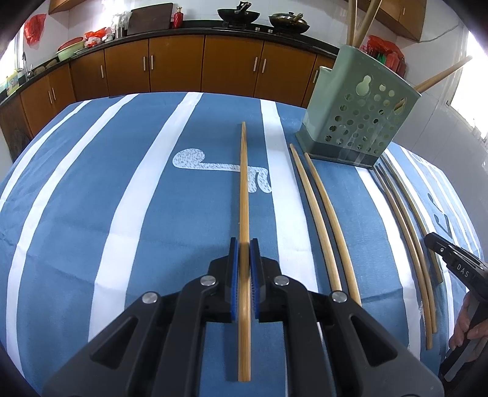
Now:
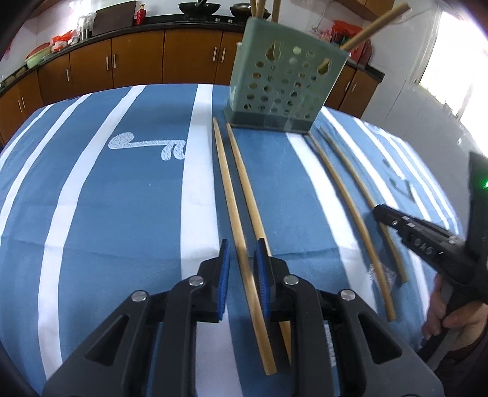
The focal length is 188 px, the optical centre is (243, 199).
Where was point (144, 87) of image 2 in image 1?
[200, 95]
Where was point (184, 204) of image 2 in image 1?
[282, 249]
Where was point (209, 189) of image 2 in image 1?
[304, 232]
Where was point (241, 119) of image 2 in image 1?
[319, 150]
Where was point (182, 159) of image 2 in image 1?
[269, 192]
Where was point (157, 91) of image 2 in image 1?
[217, 102]
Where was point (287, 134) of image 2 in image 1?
[357, 168]
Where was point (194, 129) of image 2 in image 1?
[272, 156]
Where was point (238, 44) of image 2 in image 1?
[322, 69]
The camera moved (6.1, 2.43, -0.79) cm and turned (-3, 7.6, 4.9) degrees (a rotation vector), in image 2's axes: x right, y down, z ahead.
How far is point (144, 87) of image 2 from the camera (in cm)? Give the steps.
Match in image 1: (200, 95)
Lens distortion: too large to triangulate
Depth by eye ≈ 27.3 cm
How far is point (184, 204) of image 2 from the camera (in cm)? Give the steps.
Match in image 1: (282, 249)
Lens distortion: small
With the camera's turn undone = (282, 249) rotated by (3, -7.6, -4.9) degrees = (260, 235)
Disparity in x = 260 - 184 = 76 px
Pixels from centre = 260 - 243 = 17 px
Depth = (focal length × move right - pixels from centre × move ahead) / disparity = (188 × 6.1 - 17 × (-0.79)) / 76 = (1146.8 - (-13.43)) / 76 = 1160.23 / 76 = 15.3 cm
